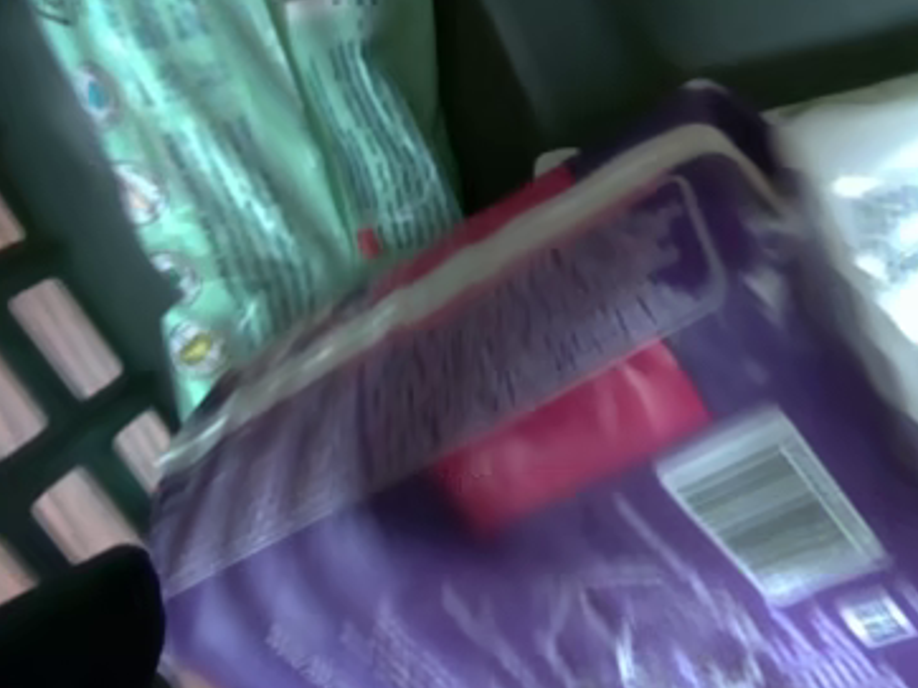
(1) Camera distance of the barcode at [746, 481] in millimeters?
Solution: Estimated at 106 millimetres.
(2) Can you measure the crinkled purple foil snack packet at [566, 519] to the barcode at [746, 481] in millimeters?
Solution: The distance is about 24 millimetres.
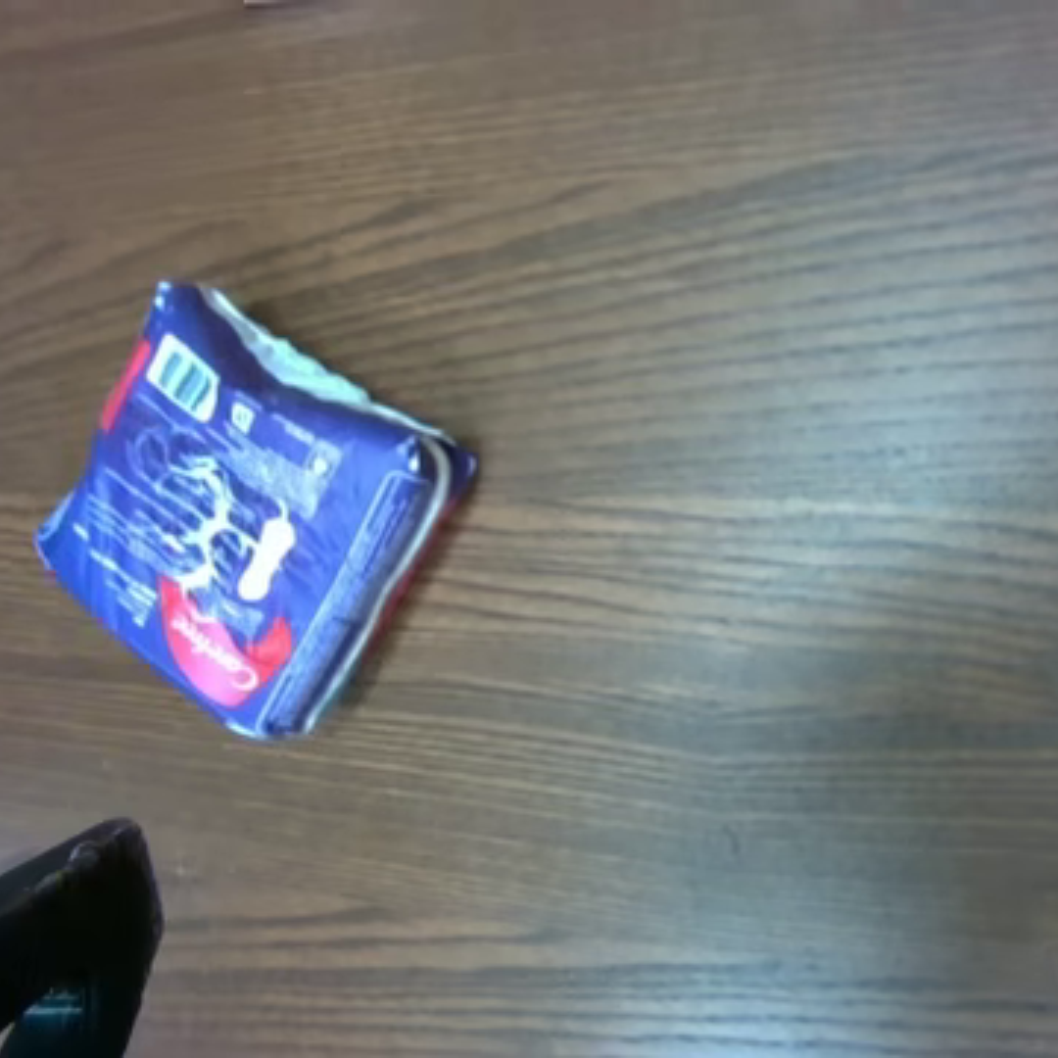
(3) Camera distance of the purple pack in millimeters?
Solution: Estimated at 335 millimetres.
(4) Can you measure the barcode at [180, 371] to the purple pack at [239, 530] in millimeters?
Solution: The distance is about 62 millimetres.
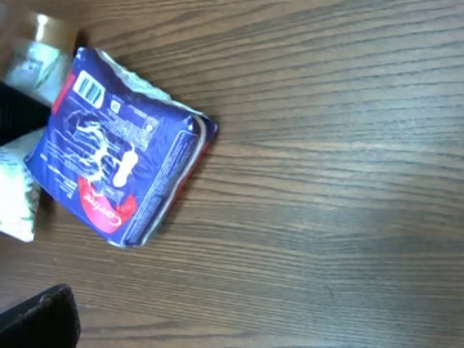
(5) Camera distance of the barcode in millimeters?
Solution: Estimated at 342 millimetres.
(6) Can you measure the purple pack at [116, 155] to the barcode at [90, 90] in millimeters?
Solution: The distance is about 59 millimetres.
